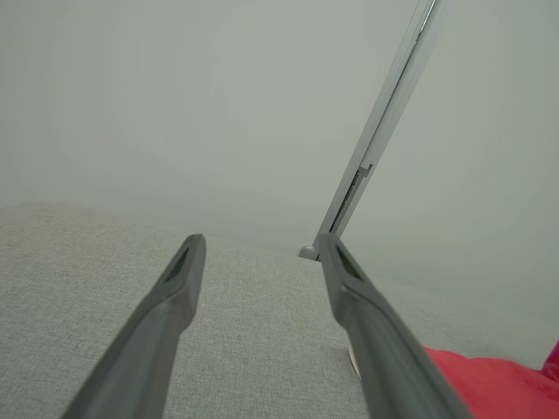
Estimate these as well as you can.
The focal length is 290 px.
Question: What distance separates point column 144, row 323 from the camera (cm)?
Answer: 6.6 centimetres

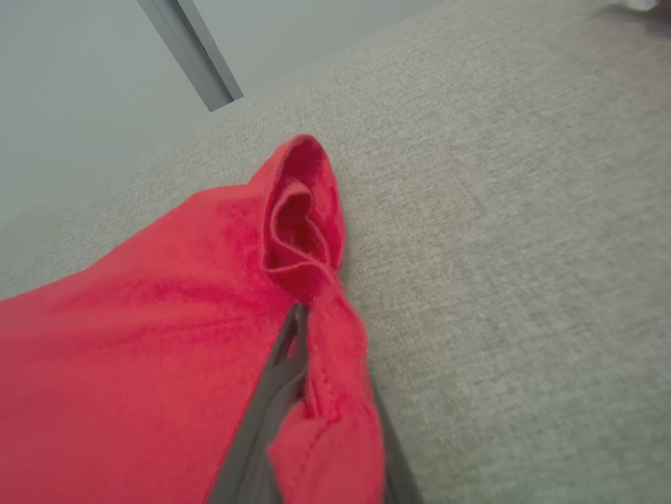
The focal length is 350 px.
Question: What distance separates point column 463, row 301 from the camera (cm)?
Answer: 9.4 centimetres

